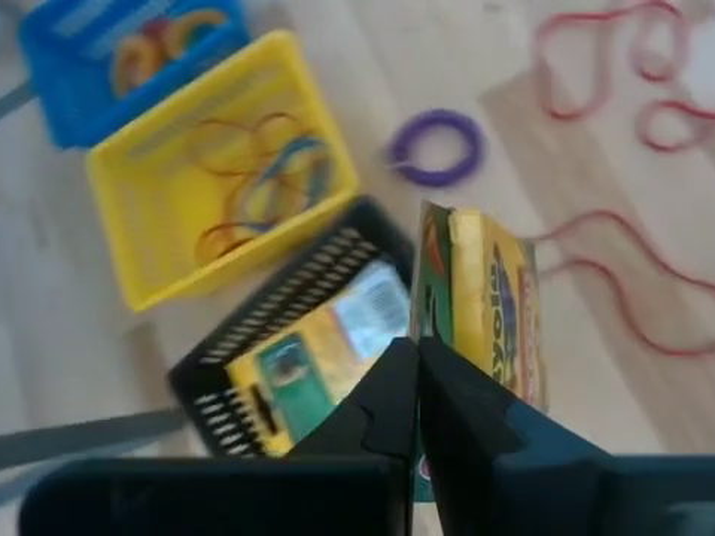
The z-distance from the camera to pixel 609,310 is 10.0 in.
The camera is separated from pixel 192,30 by 14.1 in.
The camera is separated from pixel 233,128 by 12.9 in.
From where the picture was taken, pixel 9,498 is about 14.4 in away.
